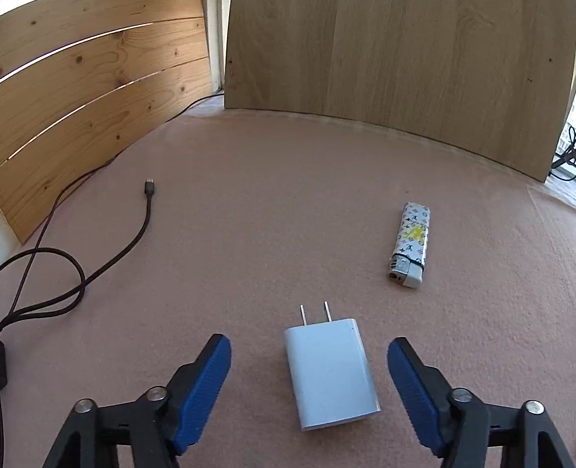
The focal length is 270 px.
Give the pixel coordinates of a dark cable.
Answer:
(87,281)

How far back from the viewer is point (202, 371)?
0.080 meters

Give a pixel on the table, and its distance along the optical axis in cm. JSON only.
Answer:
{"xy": [263, 211], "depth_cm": 21.8}

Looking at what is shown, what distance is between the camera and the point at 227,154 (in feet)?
0.970

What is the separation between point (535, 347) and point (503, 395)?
51 millimetres

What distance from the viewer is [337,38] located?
0.319m

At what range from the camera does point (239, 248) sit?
0.622 feet

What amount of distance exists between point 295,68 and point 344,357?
0.399m

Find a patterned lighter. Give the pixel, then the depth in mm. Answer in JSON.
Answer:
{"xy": [410, 247], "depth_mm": 173}

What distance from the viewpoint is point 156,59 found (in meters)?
0.340

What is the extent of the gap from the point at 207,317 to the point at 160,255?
0.068 metres

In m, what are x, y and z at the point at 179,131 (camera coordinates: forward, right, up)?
(0.364, -0.160, 0.154)

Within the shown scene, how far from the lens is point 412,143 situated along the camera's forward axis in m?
0.328

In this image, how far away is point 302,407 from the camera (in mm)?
94

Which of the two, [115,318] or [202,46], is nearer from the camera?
[115,318]

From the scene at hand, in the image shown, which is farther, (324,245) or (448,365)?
(324,245)

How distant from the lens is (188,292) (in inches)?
6.39

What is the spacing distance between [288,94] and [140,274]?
34.1cm

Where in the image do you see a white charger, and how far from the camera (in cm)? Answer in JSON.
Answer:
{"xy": [330, 373], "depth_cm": 10.3}

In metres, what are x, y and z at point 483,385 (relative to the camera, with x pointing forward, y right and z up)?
(0.108, 0.111, -0.083)

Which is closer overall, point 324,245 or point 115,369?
point 115,369
